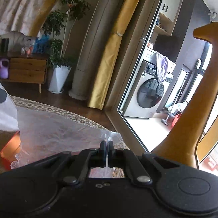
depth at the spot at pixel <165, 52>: 1766 mm.
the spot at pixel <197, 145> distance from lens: 462 mm.
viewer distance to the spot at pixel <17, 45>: 1239 mm.
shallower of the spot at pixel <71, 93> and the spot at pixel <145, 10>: The spot at pixel <145, 10>.
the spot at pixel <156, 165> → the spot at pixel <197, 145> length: 571 mm.
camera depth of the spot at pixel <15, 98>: 449 mm.
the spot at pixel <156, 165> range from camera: 66 mm.
